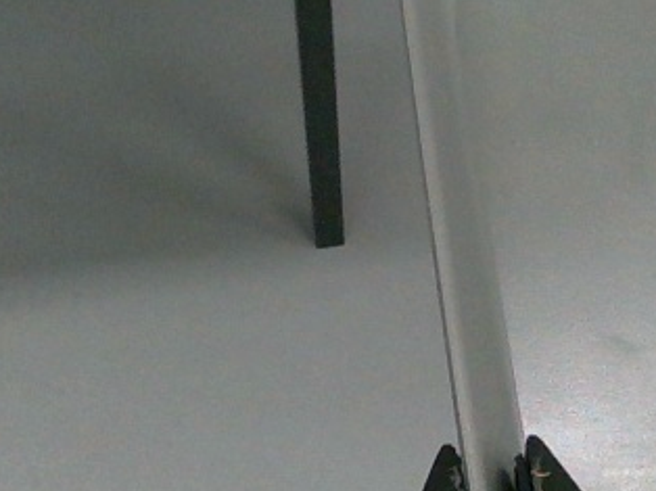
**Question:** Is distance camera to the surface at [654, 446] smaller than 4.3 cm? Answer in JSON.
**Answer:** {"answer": false}

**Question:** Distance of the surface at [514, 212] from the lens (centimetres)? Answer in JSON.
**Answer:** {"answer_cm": 11.7}

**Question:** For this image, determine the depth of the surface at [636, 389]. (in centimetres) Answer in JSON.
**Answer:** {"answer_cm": 10.3}

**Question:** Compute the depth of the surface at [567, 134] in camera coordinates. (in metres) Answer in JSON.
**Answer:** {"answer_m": 0.123}

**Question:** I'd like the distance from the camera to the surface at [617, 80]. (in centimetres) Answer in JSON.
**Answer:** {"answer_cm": 12.8}

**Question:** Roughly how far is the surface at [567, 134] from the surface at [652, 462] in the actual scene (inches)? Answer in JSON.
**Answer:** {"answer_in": 2.0}

